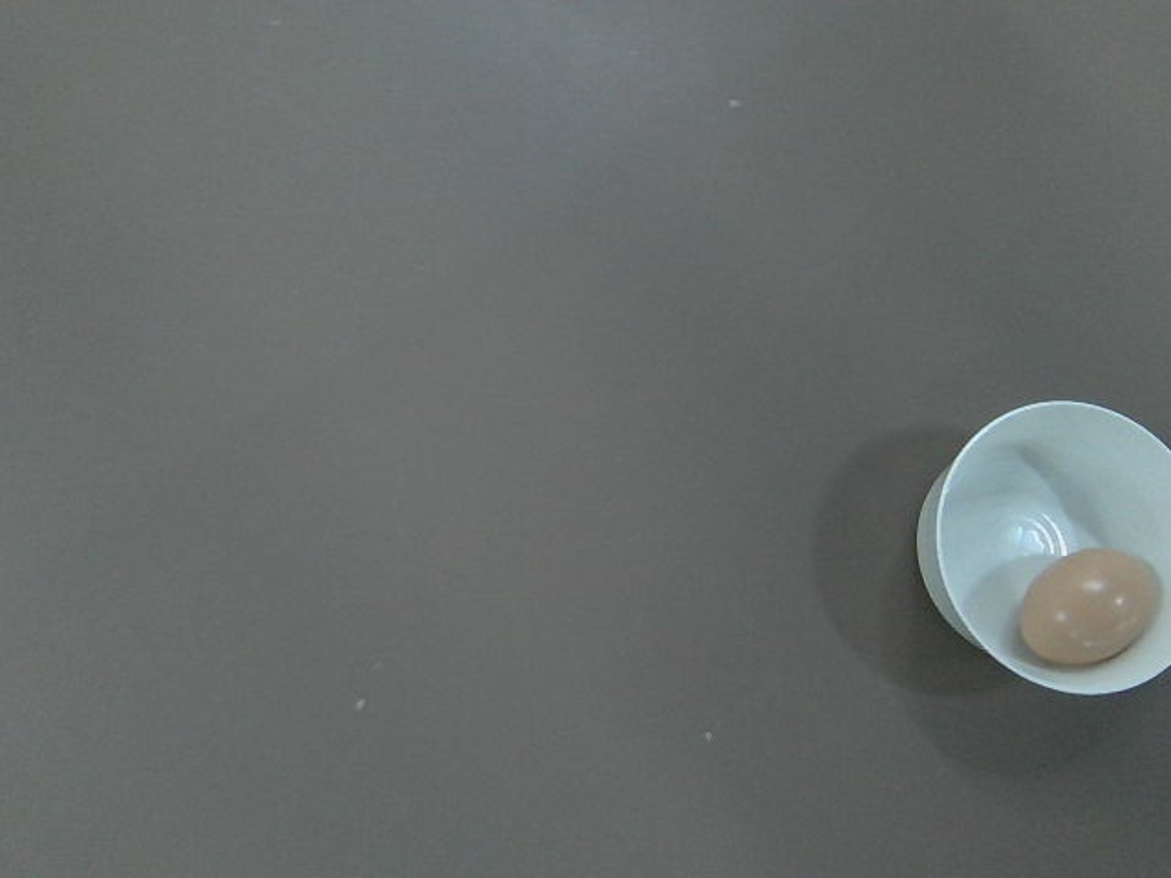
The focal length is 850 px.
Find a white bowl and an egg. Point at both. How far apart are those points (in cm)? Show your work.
White bowl: at (1058, 480), depth ≈ 39.1 cm
Egg: at (1091, 602), depth ≈ 35.1 cm
Gap across the image ≈ 5.0 cm
Depth gap = 39.1 - 35.1 = 4.0 cm
Total distance = √(gap across the image² + depth gap²) = √(5.0² + 4.0²) = 6.4 cm
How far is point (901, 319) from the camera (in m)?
0.421
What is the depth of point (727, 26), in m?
0.443
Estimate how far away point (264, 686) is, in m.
0.364
